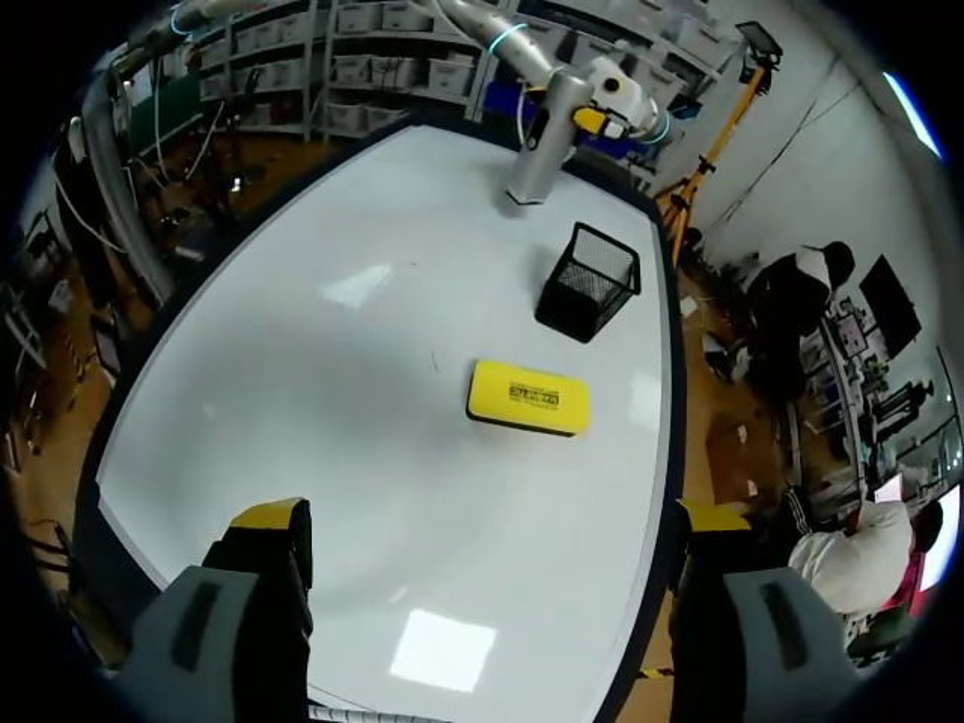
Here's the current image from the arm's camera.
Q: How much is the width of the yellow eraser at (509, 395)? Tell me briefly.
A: The real-world width of the yellow eraser at (509, 395) is close to 5.2cm.
